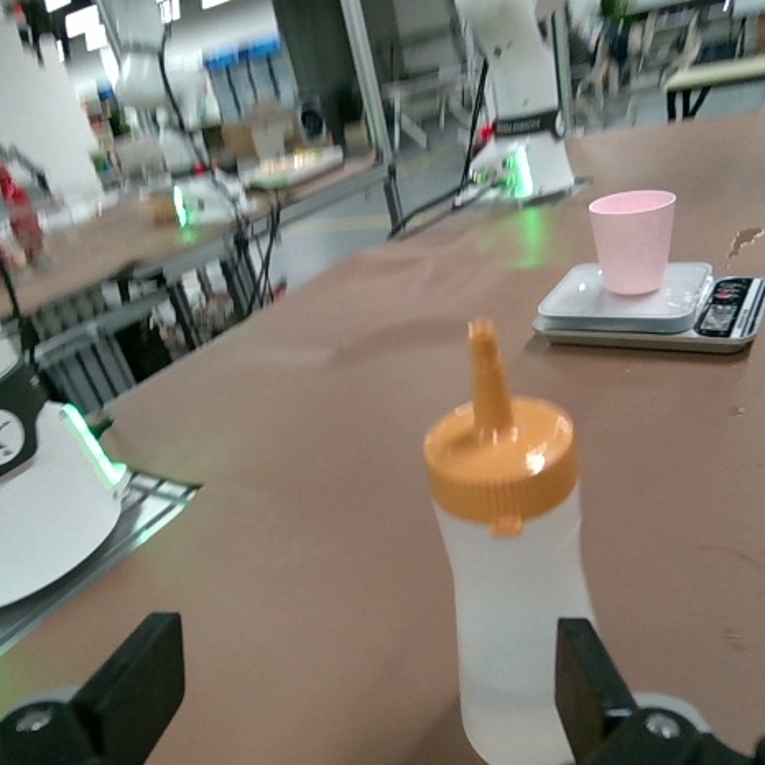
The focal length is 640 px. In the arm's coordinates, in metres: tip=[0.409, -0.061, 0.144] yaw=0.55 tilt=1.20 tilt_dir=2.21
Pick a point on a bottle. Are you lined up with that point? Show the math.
Bottle: at (502, 456)
Where the gripper would land if lowered vertically: below the image
Error right in the image ≈ 0.042 m
Error up in the image ≈ 0.060 m
Image right, in the arm's axes = (cos(yaw), sin(yaw)) = (cos(0.55), sin(0.55)) = (0.853, 0.523)
Image up, in the arm's axes = (-sin(yaw), cos(yaw)) = (-0.523, 0.853)
Move = error right × image right + error up × image up = 0.042 × (0.853, 0.523) + 0.060 × (-0.523, 0.853) = (0.004, 0.073) m
New position = tip + move = (0.409, -0.061) + (0.004, 0.073) = (0.413, 0.012) m
Length of the move = √(0.004² + 0.073²) = 0.073 m
Lined up (within 0.02 m)? 0.073 ≥ 0.02, so no
